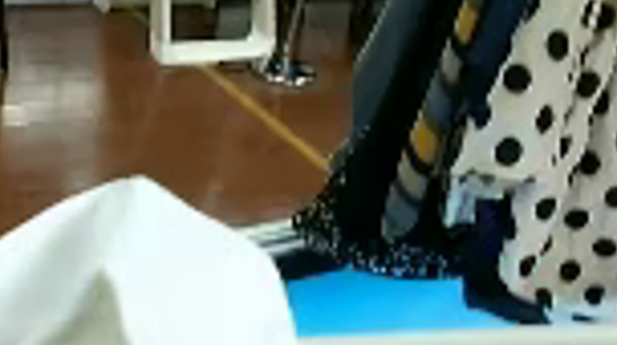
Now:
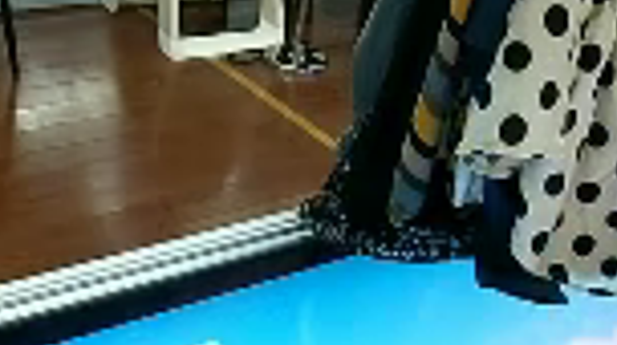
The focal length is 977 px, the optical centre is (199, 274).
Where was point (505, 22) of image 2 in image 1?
[508, 44]
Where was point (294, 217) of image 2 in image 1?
[288, 226]
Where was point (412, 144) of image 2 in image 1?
[408, 160]
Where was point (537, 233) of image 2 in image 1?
[525, 257]
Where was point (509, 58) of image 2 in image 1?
[509, 81]
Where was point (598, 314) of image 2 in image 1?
[581, 339]
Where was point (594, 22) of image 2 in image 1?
[594, 49]
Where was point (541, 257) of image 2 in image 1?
[528, 281]
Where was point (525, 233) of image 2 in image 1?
[513, 256]
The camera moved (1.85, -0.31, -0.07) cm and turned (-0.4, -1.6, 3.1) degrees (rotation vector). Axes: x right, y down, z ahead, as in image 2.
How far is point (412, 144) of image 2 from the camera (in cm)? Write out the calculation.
Same point in image 1: (408, 160)
Lens distortion: small
Without the rotation = (408, 160) rotated by (0.4, 1.6, -3.1) degrees = (430, 140)
Shift in x = 430 − 412 = 18 px
Pixels from centre = 430 − 199 = 231 px
Depth = (focal length × move right − pixels from centre × move ahead) ÷ shift = (977 × 1.85 − 231 × (-0.07)) ÷ 18 = (1807.45 − (-16.17)) ÷ 18 = 1823.62 ÷ 18 = 101.3 cm
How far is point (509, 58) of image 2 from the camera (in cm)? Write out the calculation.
Same point in image 1: (509, 81)
Lens distortion: small
Without the rotation = (509, 81) rotated by (0.4, 1.6, -3.1) degrees = (529, 55)
Shift in x = 529 − 509 = 20 px
Pixels from centre = 529 − 199 = 330 px
Depth = (focal length × move right − pixels from centre × move ahead) ÷ shift = (977 × 1.85 − 330 × (-0.07)) ÷ 20 = (1807.45 − (-23.1)) ÷ 20 = 1830.55 ÷ 20 = 91.5 cm
